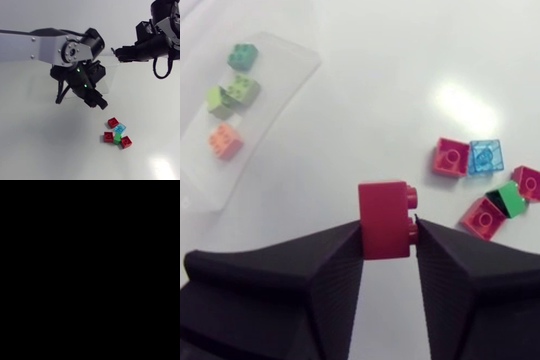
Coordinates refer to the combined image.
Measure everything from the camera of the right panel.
- Which one's nearer, the red brick at pixel <386, 220> or the point at <365, 48>? Use a full sentence.
- Measured from the camera, the closer of the red brick at pixel <386, 220> and the point at <365, 48> is the red brick at pixel <386, 220>.
- Looking at this photo, what's the depth of the point at <405, 343>, in inches? Tell me briefly.
- The point at <405, 343> sits 8.5 in from the camera.
- Let me know the depth of the point at <484, 34>. Use inches. Use a full sentence.
- The point at <484, 34> appears at a camera distance of 10.1 in.
- What is the distance between the red brick at pixel <386, 220> and the point at <405, 343>, measured point to point, in inches? Use a full sentence.
- The direct distance between the red brick at pixel <386, 220> and the point at <405, 343> works out to 7.8 in.
- What distance separates the point at <283, 96> from the camera, in inches? Use a full sentence.
- The distance between the lens and the point at <283, 96> is 10.7 in.
- Which has the lower depth value, the point at <354, 17> or the point at <436, 134>? Use a full sentence.
- Of the point at <436, 134> and the point at <354, 17>, the one nearer the lens is the point at <436, 134>.
